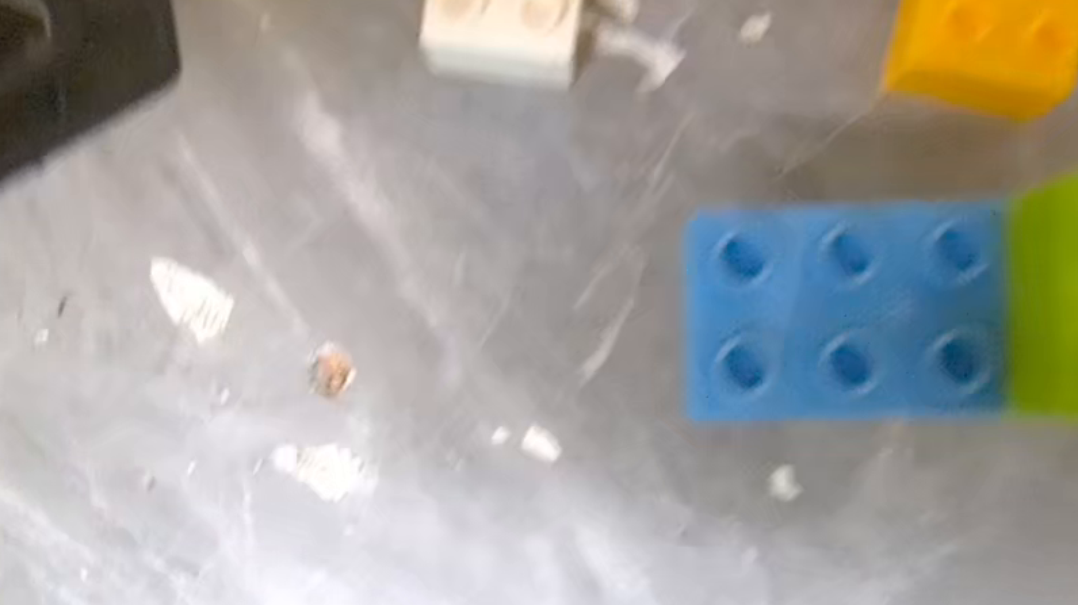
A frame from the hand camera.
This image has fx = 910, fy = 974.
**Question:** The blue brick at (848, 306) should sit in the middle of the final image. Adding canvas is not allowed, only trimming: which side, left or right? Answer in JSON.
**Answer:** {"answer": "left"}

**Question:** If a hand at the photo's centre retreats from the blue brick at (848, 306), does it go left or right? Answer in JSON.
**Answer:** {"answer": "left"}

